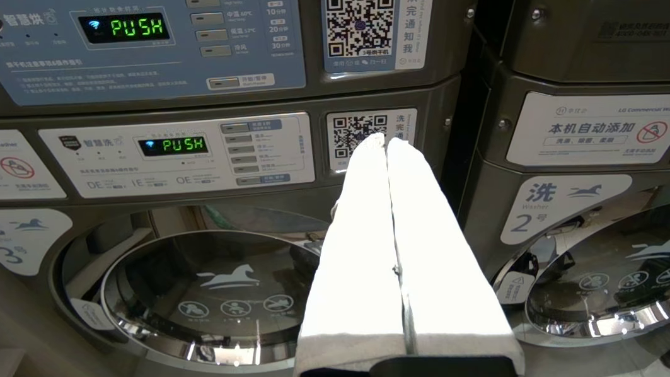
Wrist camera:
- What depth would a depth sensor at the camera report for the point at (150, 82)?
- 15.8 in
- Depth check: which is nearer the camera, the point at (657, 330) or the point at (18, 255)?
- the point at (18, 255)
- From the camera, how far is the point at (60, 12)?
- 13.8 in
- Depth of the point at (106, 29) from the viewer?
- 14.3 in
- I'm wondering how far the point at (590, 29) is from the point at (106, 29).
- 17.8 in
- Is the point at (590, 29) at less than 10 in from the camera?
- no
- The point at (60, 12) and the point at (150, 82): distance?
- 3.4 in
